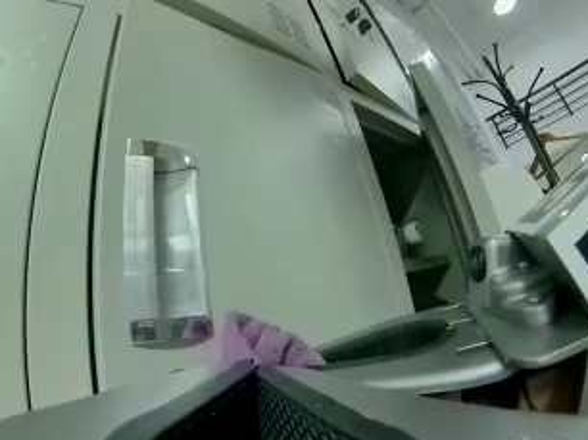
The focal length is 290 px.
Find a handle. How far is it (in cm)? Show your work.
Pixel: (166, 268)
Opposite edges: (123, 245), (200, 238)
Size in pixels = √((200 - 123)² + (245 - 238)²) = 77 px
True size ≈ 4.0 cm
Depth = focal length × true size / size in pixels = 290 × 4.0 / 77 = 15.1 cm
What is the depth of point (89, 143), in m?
0.16
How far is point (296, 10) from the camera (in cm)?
39.1
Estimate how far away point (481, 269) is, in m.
0.11
